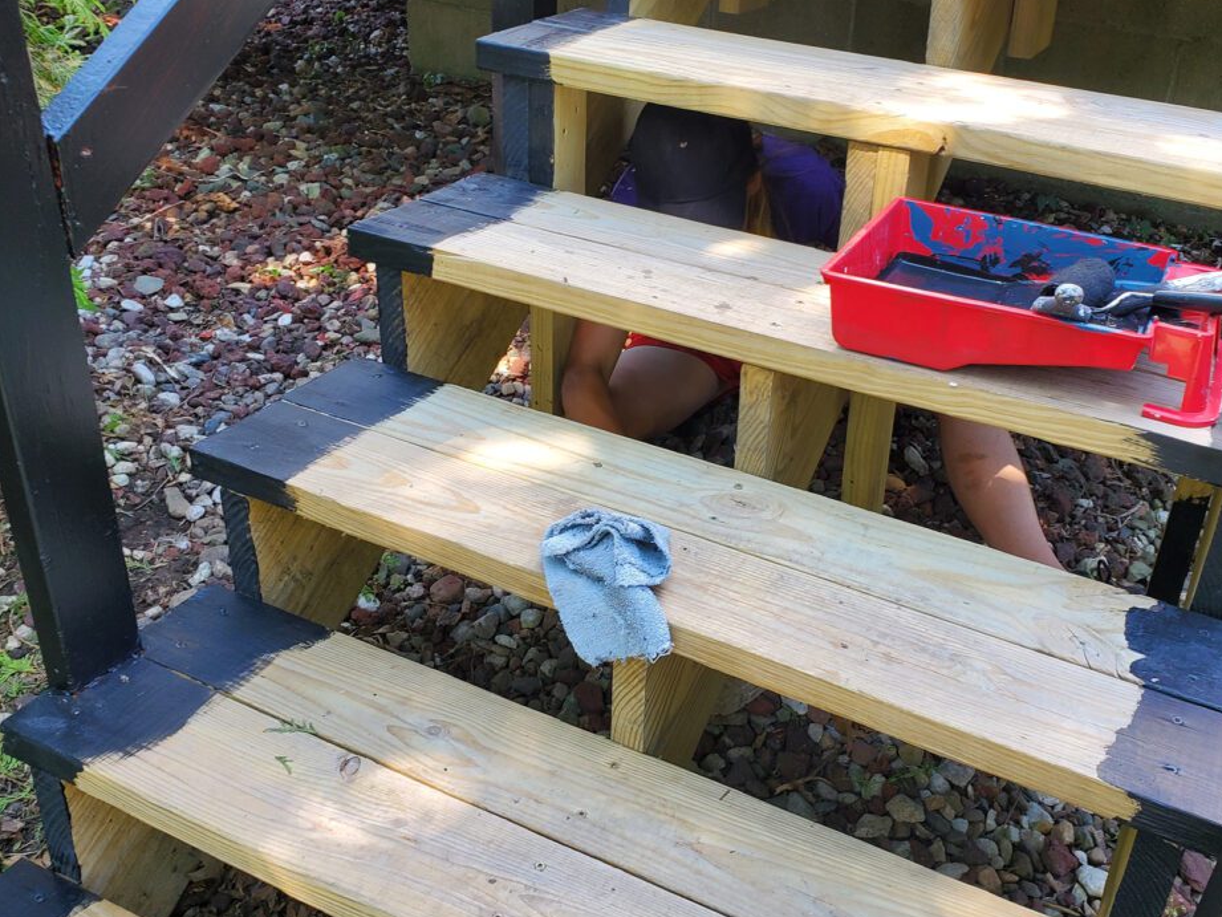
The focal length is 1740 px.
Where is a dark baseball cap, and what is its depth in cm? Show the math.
Pixel: (693, 163)
Endpoints: (633, 129), (746, 198)
Size in pixels = sqrt((746 - 633)**2 + (198 - 129)**2) = 132 px
True size ~ 16.9 cm
Distance = focal length * true size / size in pixels = 1740 * 16.9 / 132 = 222.8 cm
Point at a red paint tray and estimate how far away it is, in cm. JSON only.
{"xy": [1007, 297], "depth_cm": 175.2}
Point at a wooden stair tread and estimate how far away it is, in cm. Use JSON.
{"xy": [734, 584], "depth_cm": 160.4}
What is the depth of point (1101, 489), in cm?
244.3
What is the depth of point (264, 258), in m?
2.996
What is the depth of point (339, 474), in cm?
173.3
